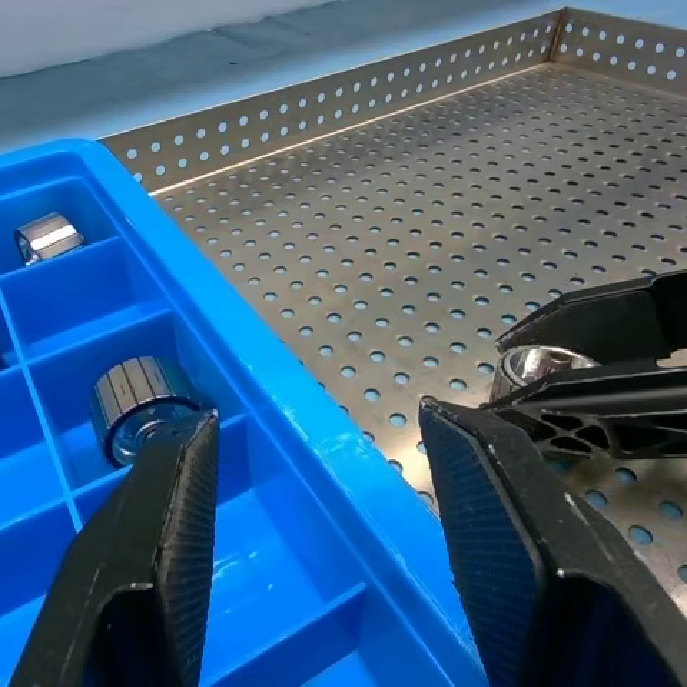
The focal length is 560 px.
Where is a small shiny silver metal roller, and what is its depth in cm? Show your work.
Location: (47, 236)
Opposite edges: (19, 248), (73, 227)
Apparent size = √((73 − 19)² + (248 − 227)²) = 58 px
Real size ≈ 2.4 cm
Distance = focal length × real size ÷ apparent size = 560 × 2.4 ÷ 58 = 23.2 cm
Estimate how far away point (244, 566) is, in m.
0.167
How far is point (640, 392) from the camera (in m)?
0.155
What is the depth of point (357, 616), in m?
0.129
